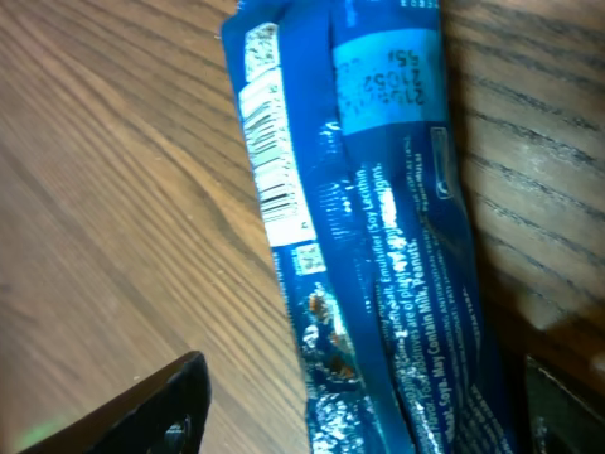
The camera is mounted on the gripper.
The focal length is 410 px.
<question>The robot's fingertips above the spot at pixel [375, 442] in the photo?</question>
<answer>Yes.</answer>
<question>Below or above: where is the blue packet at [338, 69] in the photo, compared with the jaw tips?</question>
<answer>The blue packet at [338, 69] appears above the jaw tips in the photo.</answer>
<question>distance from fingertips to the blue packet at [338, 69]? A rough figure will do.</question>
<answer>Looks like 0.07m.</answer>
